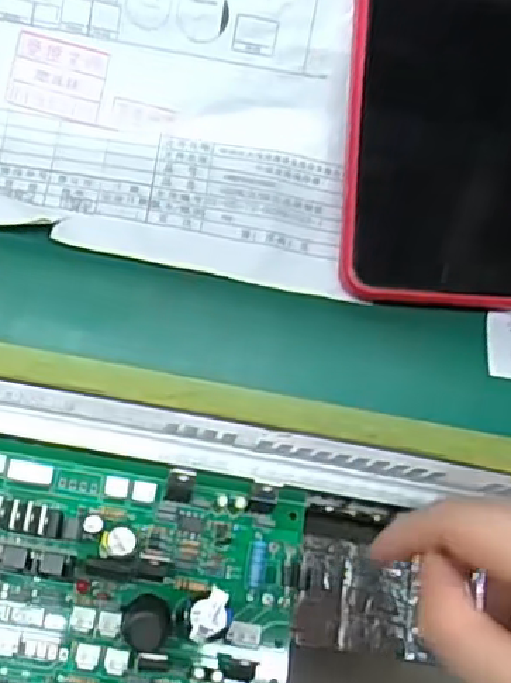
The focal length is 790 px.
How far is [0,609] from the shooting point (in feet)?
0.850

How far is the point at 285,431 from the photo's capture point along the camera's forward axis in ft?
0.953

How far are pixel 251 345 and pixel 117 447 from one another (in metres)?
0.064

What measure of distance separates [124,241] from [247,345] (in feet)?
0.201

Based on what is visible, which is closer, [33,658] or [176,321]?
[33,658]

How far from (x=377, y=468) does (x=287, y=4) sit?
184 millimetres

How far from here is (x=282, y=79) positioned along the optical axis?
13.18 inches

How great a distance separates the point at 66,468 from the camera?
0.285 meters

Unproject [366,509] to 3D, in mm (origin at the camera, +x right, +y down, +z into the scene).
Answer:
(42, 64, 302)

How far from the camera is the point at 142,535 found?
280 mm

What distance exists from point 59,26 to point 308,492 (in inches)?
8.14

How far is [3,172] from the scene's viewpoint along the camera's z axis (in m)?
0.312

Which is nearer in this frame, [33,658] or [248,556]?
[33,658]

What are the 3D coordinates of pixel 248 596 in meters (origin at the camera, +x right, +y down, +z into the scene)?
(-0.002, 0.093, 0.282)

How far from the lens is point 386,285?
0.318 m

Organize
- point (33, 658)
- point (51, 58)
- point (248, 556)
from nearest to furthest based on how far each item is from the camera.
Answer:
1. point (33, 658)
2. point (248, 556)
3. point (51, 58)

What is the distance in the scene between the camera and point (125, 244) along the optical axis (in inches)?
12.06

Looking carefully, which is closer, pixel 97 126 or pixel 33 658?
pixel 33 658

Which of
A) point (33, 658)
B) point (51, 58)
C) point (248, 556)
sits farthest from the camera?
point (51, 58)

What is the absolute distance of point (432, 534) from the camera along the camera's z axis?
249 millimetres

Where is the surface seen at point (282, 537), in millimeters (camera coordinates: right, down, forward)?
(10, 73, 292)

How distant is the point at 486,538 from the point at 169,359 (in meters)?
0.127

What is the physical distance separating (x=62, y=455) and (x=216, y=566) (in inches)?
2.75
